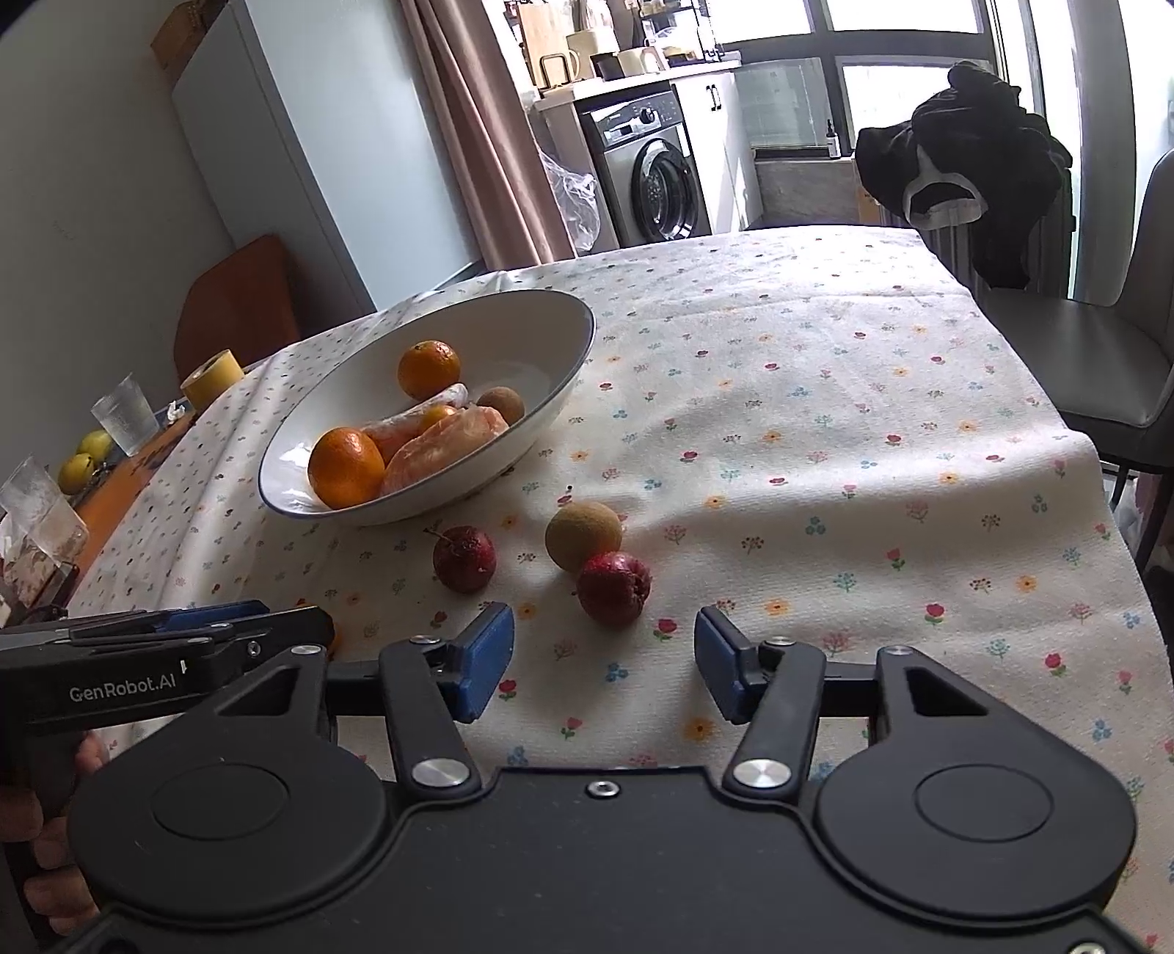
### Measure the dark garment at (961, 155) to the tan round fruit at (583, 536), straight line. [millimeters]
1026

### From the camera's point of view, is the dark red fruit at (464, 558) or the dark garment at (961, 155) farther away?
dark garment

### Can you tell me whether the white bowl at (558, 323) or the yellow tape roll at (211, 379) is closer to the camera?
white bowl

